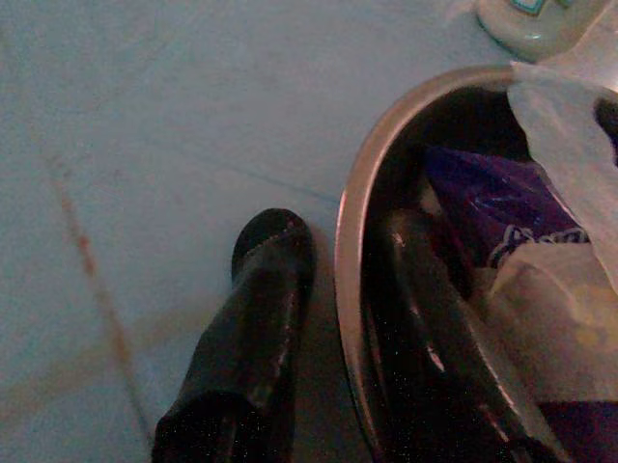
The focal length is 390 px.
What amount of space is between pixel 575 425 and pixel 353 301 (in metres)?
0.05

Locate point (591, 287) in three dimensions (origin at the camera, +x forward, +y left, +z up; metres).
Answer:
(0.078, -0.057, -0.012)

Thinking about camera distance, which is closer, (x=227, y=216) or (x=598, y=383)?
(x=598, y=383)

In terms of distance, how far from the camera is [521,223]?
0.09 metres

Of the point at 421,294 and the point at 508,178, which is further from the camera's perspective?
the point at 508,178

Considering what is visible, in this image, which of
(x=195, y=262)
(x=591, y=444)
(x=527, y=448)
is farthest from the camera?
(x=195, y=262)

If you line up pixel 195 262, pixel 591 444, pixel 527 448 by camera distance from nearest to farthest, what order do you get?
pixel 527 448, pixel 591 444, pixel 195 262

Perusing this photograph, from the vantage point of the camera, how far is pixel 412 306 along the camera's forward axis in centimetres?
6.4

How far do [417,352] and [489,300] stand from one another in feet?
0.13

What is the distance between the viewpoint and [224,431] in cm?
5.5

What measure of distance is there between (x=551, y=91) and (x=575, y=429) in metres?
0.09

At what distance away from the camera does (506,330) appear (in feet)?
0.28

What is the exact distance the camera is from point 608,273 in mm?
80

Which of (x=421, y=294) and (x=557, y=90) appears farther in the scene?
(x=557, y=90)

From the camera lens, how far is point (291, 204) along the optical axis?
116 millimetres

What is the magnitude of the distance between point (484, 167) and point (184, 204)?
0.08 meters

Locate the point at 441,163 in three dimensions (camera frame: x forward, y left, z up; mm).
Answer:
(103, -35, 17)

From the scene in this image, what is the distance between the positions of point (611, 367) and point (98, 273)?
0.12 metres

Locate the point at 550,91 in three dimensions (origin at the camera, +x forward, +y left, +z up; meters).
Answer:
(0.113, -0.070, 0.039)

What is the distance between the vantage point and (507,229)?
0.09 m

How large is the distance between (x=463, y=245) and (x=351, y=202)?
4.0 centimetres

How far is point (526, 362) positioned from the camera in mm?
80

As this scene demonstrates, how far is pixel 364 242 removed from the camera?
7.9cm
